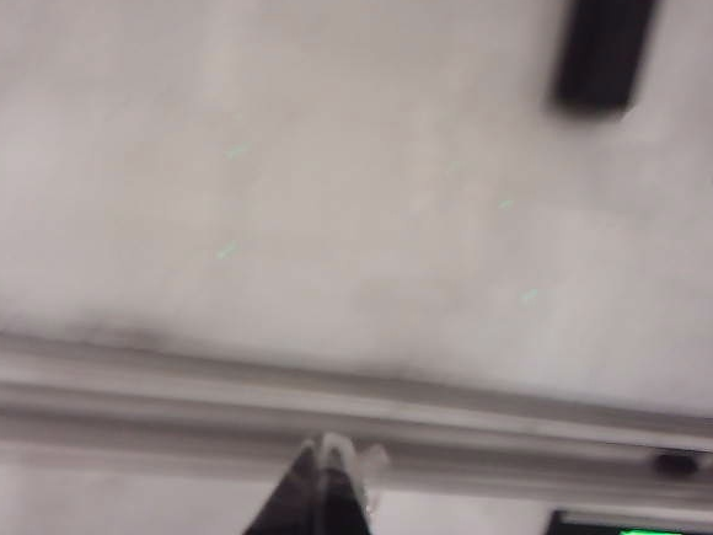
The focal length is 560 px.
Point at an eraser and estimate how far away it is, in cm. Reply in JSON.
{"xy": [610, 23], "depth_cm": 37.4}
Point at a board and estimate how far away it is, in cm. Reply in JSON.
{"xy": [337, 166], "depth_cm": 37.3}
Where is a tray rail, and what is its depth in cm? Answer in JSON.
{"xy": [337, 406], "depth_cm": 44.5}
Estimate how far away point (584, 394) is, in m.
0.482
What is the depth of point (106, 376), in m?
0.405
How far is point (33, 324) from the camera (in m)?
0.388
